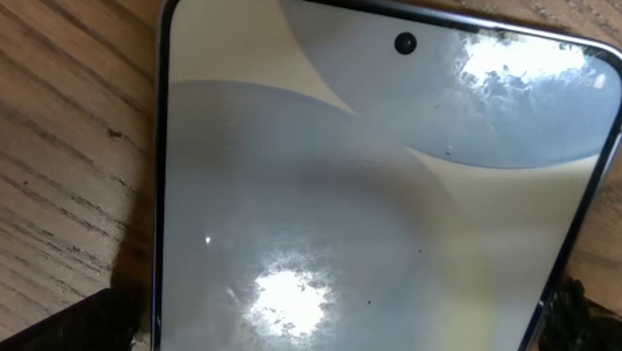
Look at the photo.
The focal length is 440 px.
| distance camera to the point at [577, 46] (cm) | 7 |
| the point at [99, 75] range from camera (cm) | 8 |
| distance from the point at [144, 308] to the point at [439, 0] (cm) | 9 |
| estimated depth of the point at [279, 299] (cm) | 9 |
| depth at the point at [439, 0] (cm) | 7 |
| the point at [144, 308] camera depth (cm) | 10 |
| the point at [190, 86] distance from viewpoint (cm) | 8 |
